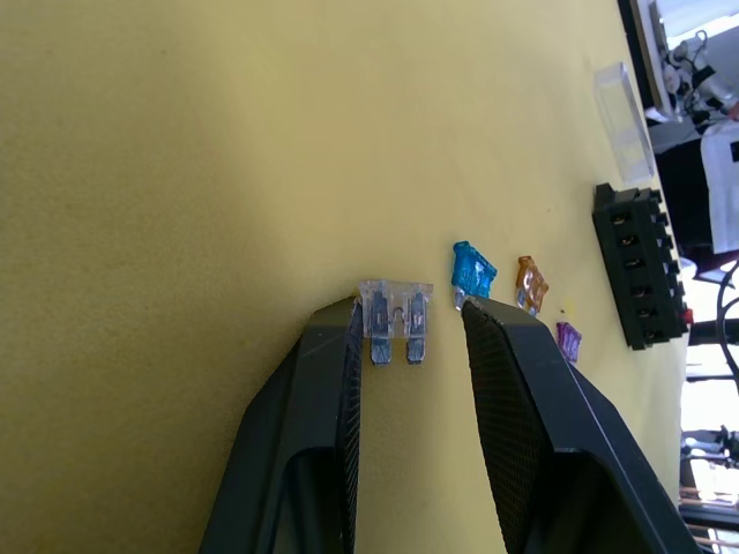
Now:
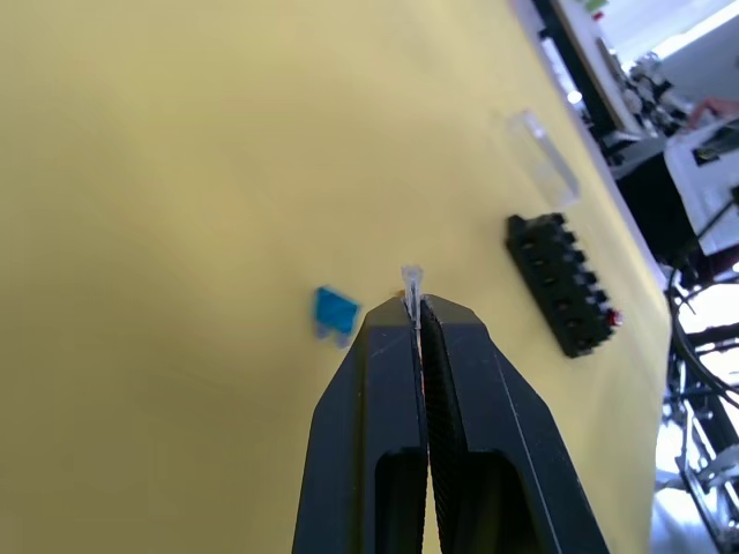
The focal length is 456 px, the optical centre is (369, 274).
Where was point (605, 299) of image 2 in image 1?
[683, 293]
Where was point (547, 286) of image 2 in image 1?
[630, 270]
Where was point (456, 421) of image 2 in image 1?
on the gripper
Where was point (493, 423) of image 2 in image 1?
on the gripper
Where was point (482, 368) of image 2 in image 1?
on the gripper
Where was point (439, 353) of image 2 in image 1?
on the gripper
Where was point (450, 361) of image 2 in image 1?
on the gripper
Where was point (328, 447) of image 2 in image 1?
on the gripper
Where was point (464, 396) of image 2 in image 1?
on the gripper
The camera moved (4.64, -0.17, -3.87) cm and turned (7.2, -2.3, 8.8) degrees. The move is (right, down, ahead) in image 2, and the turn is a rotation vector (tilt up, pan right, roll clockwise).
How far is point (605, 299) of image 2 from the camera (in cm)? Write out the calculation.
Same point in image 1: (683, 293)
Lens distortion: small
With the camera's turn undone = (683, 293) rotated by (-7.2, 2.3, -8.8) degrees = (717, 300)
Shift in x = 717 − 605 = 112 px
Pixels from centre = 717 − 369 = 348 px
Depth = (focal length × move right − pixels from centre × move ahead) / shift = (456 × 4.64 − 348 × (-3.87)) / 112 = (2115.84 − (-1346.76)) / 112 = 3462.6 / 112 = 30.9 cm
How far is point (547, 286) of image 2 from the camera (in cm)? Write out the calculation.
Same point in image 1: (630, 270)
Lens distortion: small
With the camera's turn undone = (630, 270) rotated by (-7.2, 2.3, -8.8) degrees = (656, 285)
Shift in x = 656 − 547 = 109 px
Pixels from centre = 656 − 369 = 287 px
Depth = (focal length × move right − pixels from centre × move ahead) / shift = (456 × 4.64 − 287 × (-3.87)) / 109 = (2115.84 − (-1110.69)) / 109 = 3226.53 / 109 = 29.6 cm
